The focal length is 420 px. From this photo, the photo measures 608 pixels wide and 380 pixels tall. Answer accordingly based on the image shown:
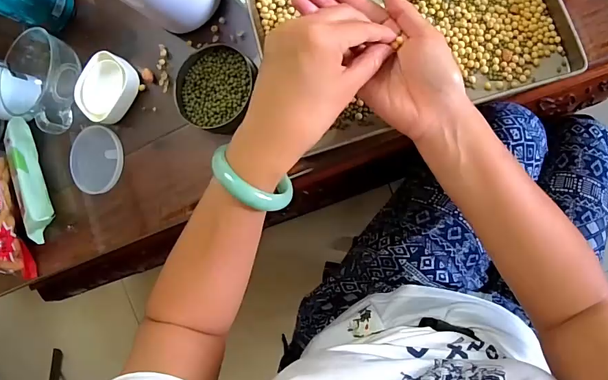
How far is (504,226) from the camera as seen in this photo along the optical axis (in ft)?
0.99

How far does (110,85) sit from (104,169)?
0.312 feet

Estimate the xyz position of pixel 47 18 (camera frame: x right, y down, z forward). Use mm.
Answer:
(-327, -209, 424)

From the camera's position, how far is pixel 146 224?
0.44 meters

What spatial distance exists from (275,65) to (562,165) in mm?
376

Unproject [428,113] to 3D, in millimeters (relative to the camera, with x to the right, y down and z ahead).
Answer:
(91, -56, 298)

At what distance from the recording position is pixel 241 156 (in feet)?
0.96

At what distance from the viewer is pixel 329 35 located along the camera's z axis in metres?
0.26

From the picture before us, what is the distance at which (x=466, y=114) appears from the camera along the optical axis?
29.4 centimetres

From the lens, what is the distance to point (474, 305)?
0.41 metres

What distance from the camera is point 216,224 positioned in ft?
1.03

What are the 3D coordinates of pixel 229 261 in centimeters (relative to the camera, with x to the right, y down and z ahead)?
(-6.1, 5.9, 34.0)

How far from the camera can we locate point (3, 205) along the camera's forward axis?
1.423 feet

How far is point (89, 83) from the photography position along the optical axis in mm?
430
